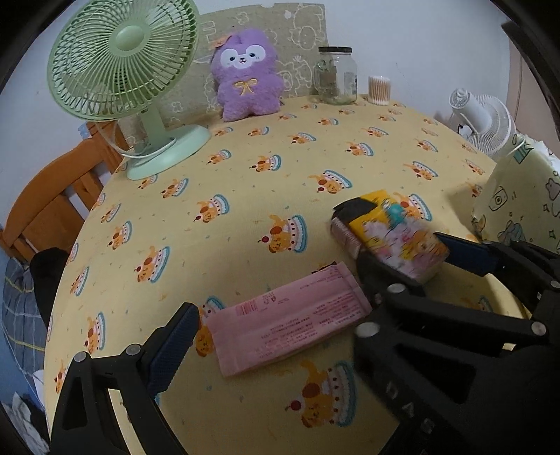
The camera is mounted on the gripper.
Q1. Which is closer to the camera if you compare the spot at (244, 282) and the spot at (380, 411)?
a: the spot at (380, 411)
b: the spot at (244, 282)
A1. a: the spot at (380, 411)

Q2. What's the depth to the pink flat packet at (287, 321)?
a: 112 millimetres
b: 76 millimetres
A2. a: 112 millimetres

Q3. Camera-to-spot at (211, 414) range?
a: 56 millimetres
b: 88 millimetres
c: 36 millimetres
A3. b: 88 millimetres

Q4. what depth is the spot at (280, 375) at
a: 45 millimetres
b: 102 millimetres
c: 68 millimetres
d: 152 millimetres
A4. b: 102 millimetres

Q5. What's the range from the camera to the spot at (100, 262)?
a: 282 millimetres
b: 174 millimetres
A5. b: 174 millimetres

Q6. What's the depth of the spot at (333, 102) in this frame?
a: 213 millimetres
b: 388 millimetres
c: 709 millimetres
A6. b: 388 millimetres

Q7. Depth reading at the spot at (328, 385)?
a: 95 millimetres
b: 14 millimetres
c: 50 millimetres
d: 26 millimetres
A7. a: 95 millimetres

